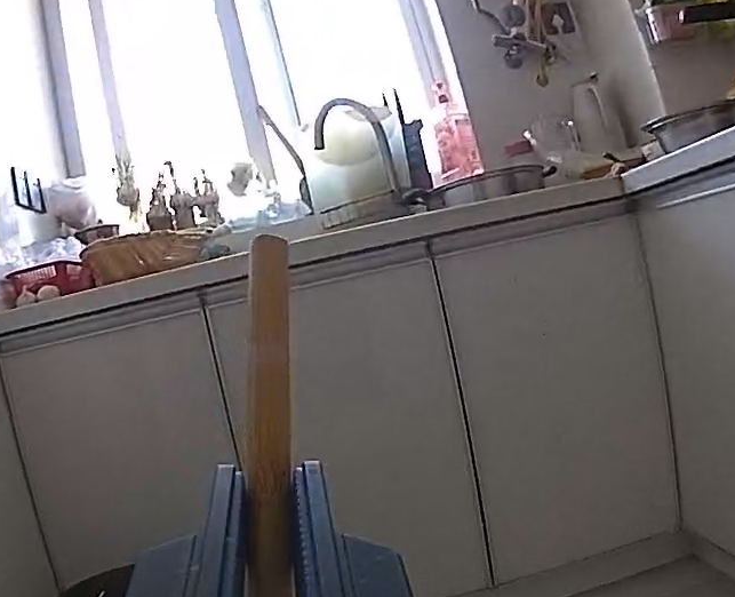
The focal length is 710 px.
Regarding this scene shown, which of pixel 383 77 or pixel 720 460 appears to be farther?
pixel 383 77

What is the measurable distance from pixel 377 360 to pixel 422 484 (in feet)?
0.766

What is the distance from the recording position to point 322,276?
119.8 cm

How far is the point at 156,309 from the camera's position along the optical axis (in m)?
1.174

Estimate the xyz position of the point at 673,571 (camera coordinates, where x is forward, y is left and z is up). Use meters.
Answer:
(1.238, -0.625, -0.530)

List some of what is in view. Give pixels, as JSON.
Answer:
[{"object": "wooden chopstick", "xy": [271, 472]}]

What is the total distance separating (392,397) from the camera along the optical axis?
1.205 meters

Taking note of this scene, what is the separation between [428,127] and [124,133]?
2.748ft

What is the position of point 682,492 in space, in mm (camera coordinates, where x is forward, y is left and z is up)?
(1243, -625, -367)

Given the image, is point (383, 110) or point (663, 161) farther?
point (383, 110)

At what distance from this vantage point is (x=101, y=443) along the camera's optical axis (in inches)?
45.71

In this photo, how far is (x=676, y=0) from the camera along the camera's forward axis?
139.9cm

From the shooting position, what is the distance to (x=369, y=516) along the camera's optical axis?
1202mm

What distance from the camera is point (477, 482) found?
48.00 inches

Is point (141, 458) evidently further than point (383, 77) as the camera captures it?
No

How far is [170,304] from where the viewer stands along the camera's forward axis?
117.6 centimetres

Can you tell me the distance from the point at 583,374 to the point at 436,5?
1.075 metres

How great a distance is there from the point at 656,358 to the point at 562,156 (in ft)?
1.799
